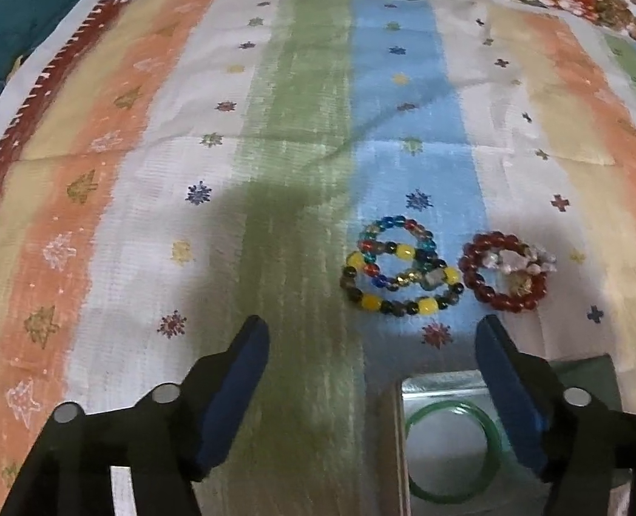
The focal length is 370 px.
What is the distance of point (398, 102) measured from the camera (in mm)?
360

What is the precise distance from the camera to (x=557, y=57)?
425 mm

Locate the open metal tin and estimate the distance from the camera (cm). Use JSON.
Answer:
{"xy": [395, 460], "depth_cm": 16.1}

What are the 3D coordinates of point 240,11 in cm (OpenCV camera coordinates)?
(-12.5, -35.1, 44.9)

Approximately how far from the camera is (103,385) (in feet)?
0.742

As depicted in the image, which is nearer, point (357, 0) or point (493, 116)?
point (493, 116)

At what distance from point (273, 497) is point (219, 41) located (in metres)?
0.485

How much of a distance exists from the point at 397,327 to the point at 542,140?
26.4cm

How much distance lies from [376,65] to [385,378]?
0.342m

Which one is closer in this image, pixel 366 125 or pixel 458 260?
pixel 458 260

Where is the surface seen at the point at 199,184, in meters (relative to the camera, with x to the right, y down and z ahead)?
(-0.104, -0.062, 0.309)

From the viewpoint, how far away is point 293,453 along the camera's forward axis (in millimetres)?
211

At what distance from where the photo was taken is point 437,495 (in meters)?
0.198

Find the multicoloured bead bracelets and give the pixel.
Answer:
[402,274]

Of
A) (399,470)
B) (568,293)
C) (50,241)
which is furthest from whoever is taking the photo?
(50,241)

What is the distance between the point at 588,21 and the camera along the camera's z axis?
49.9 cm

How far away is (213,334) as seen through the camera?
249mm

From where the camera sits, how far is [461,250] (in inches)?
11.14

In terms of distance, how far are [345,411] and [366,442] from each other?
2.5 centimetres
